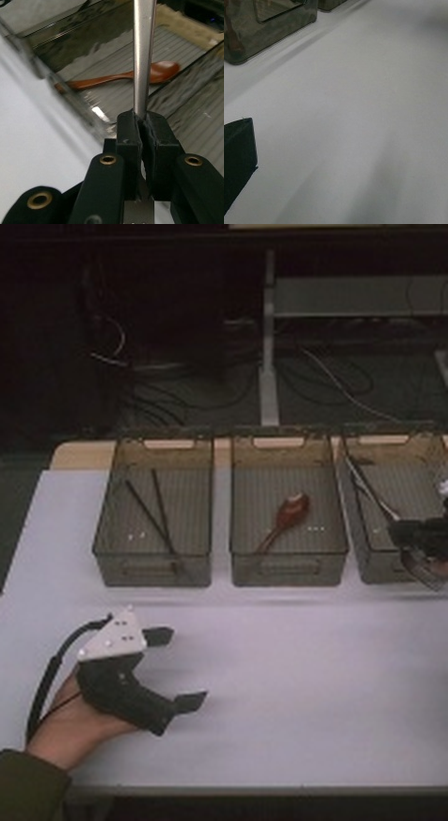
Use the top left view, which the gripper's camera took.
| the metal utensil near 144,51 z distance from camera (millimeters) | 85 |
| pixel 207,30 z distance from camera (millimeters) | 331 |
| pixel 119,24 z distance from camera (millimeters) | 323 |
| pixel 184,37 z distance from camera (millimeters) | 361 |
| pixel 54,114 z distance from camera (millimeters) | 283 |
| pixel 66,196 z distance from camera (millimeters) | 61 |
